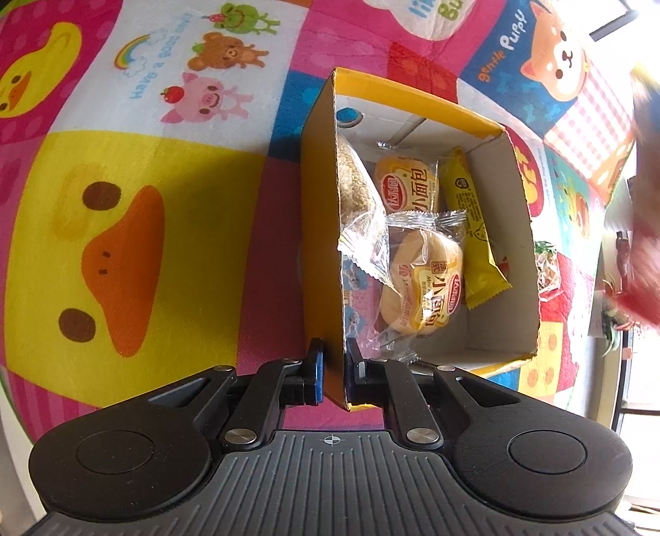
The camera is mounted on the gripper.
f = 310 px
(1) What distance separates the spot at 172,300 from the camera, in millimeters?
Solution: 178 mm
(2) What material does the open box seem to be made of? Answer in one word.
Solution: Cardboard
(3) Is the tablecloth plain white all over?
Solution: No, it's colorful and patterned.
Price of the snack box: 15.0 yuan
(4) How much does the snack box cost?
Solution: The snack box costs 15.0 yuan.
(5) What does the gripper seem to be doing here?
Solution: It seems to be gripping the side of an open box with packaged snacks inside.
